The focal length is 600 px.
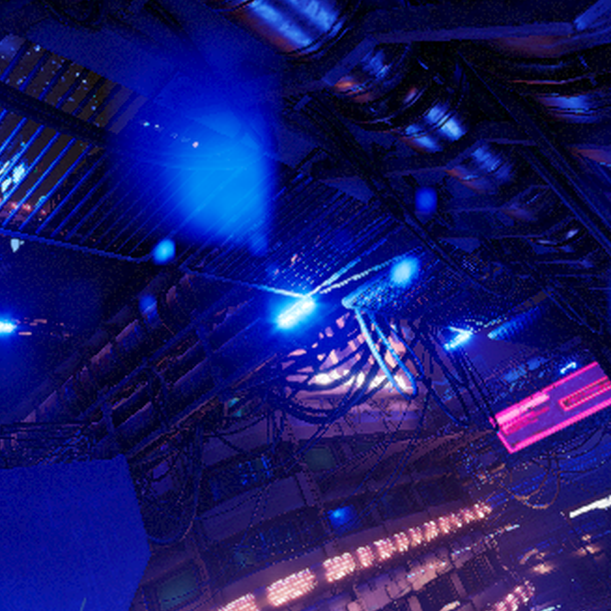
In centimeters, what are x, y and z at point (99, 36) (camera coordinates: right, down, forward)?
(-147, -192, 403)

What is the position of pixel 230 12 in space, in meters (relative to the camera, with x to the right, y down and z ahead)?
(-0.45, -1.75, 3.41)

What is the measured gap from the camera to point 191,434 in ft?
63.8

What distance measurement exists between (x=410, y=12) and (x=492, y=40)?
634 millimetres

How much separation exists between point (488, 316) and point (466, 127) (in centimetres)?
1058

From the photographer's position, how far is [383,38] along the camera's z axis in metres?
3.66

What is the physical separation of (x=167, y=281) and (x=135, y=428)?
485cm

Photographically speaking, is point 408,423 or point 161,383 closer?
point 161,383

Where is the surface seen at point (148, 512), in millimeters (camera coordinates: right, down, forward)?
(-7681, 9891, 29295)

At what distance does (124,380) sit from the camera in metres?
19.5

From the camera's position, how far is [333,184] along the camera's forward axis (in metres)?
6.84

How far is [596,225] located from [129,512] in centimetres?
1416

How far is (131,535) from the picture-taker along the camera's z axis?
52.0 ft

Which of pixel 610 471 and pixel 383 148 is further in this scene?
pixel 610 471

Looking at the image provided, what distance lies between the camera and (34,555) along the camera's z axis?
13.6m

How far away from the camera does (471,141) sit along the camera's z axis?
5.28 m

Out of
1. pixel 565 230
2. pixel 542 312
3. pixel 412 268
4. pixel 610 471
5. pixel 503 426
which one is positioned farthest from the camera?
pixel 610 471

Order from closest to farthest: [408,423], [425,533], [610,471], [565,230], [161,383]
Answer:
[565,230]
[161,383]
[425,533]
[408,423]
[610,471]

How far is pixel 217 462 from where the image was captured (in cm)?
2699

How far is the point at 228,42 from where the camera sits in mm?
4614

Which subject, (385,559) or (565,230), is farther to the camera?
(385,559)

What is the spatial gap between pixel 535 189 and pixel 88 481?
528 inches

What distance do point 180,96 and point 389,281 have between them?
6760 mm
